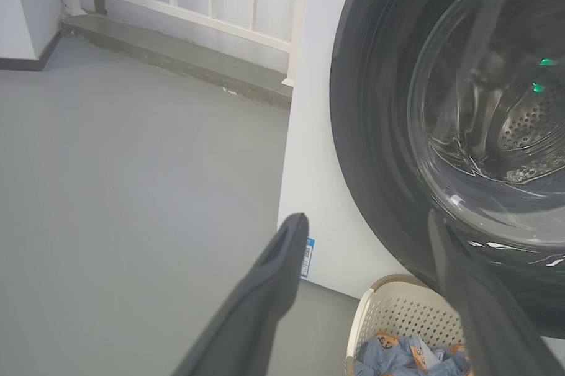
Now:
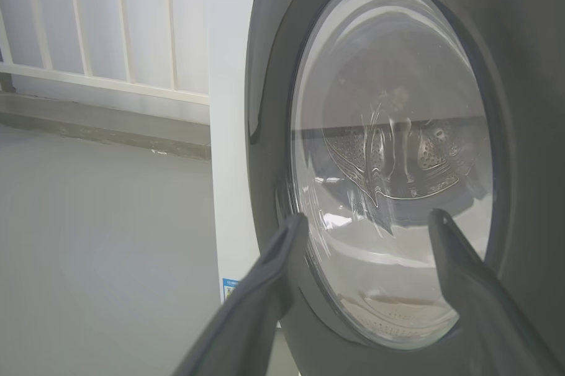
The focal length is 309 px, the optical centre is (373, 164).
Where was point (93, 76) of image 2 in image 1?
[177, 7]
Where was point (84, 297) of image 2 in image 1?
[148, 218]
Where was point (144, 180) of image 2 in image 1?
[213, 116]
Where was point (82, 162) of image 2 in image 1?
[159, 89]
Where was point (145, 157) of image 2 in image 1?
[216, 94]
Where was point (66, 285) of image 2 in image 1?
[133, 203]
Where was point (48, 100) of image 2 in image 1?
[135, 26]
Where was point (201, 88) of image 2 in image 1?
[277, 32]
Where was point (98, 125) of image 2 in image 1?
[177, 56]
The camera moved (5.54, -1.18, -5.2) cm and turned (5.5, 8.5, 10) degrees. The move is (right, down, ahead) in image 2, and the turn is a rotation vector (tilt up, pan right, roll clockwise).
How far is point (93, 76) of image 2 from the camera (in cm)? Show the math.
Same point in image 1: (177, 7)
Lens distortion: too large to triangulate
Depth by eye ≈ 114.0 cm
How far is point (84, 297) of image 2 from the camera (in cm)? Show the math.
Same point in image 1: (148, 218)
Lens distortion: too large to triangulate
Depth by eye ≈ 58.2 cm
